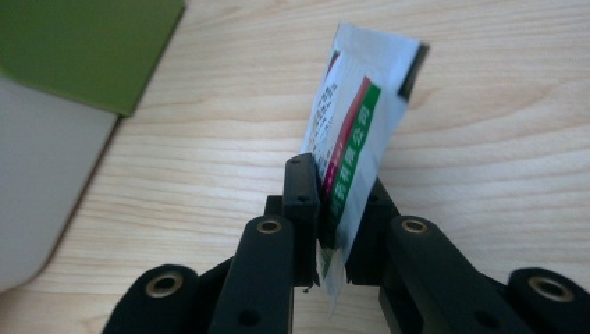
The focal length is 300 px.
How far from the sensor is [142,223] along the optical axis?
0.508ft

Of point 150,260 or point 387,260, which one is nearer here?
point 387,260

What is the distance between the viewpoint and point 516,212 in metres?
0.119

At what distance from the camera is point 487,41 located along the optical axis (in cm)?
16.3

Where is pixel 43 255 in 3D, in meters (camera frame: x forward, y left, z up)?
(0.151, 0.126, -0.045)

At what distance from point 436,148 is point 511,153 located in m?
0.030

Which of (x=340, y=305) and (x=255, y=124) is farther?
(x=255, y=124)

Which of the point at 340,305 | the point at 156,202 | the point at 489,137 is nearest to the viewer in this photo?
the point at 340,305

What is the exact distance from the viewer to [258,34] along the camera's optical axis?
0.211 m

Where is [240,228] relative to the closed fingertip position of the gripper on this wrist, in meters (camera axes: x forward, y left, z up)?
(0.029, 0.034, -0.023)

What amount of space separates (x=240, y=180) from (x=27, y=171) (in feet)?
0.328

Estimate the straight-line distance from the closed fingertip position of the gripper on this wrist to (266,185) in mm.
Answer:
43

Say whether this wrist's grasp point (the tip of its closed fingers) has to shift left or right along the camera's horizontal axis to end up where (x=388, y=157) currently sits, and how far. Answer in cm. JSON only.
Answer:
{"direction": "right", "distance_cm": 3.6}

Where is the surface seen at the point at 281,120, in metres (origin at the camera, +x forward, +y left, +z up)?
(0.168, 0.007, 0.026)

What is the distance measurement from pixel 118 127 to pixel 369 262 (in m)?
0.184

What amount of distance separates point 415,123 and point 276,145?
0.232ft

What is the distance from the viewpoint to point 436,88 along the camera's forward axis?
0.156 metres

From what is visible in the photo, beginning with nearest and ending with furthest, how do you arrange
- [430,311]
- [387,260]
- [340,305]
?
[430,311] < [387,260] < [340,305]

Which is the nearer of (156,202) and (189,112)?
(156,202)

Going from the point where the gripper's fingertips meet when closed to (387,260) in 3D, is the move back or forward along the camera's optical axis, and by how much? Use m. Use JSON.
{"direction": "back", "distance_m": 0.037}

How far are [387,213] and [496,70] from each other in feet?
0.413

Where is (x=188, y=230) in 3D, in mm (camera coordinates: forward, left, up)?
(147, 51, -31)

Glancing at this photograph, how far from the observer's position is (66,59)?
0.154m

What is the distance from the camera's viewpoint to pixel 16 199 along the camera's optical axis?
0.454ft

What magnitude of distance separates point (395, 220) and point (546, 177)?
0.304ft

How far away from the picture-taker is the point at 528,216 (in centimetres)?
11.7

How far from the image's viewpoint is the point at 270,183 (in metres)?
0.150
